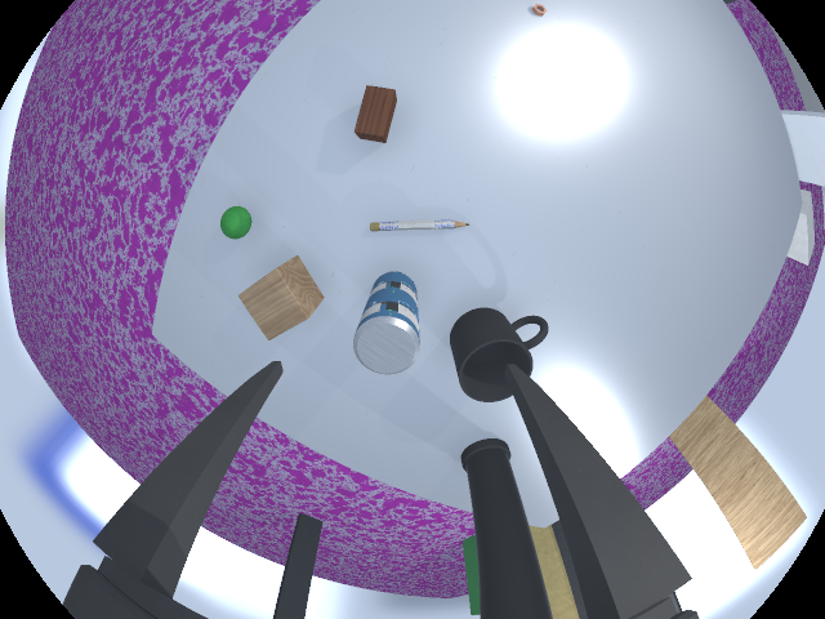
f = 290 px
Prompt: Would a 0.4 m advance of the TCP along its approach vector fall short of the ball? Return JSON.
Response: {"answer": false}

Prompt: In the wrist camera, up or down from the end effector centerline, how far is the block at (375, 114)? (Unit: metres) Return JSON. Positive means down.
Response: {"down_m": -0.158}

Prompt: Does the extended centerline of the gripper come within 0.02 m of the pencil? Return JSON.
Response: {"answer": false}

Prompt: Tell me the sideways offset of the ball relative to the end effector. (Unit: metres) Return JSON. Use signs: + is right.
Response: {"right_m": -0.189}

Prompt: What's the spacing between the jaw tips and the block at (282, 298)? (Unit: metres) Return JSON.
Response: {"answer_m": 0.201}

Prompt: Give the straight-line distance between the can and the tool tip. (Unit: metres) Return JSON.
Response: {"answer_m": 0.087}

Prompt: Distance between end-effector fingertips and the point at (522, 35)? (Unit: metres) Return JSON.
Response: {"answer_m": 0.394}

Prompt: If you want to line up with the block at (375, 114), is it a left or a right move? Return JSON.
Response: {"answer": "left"}

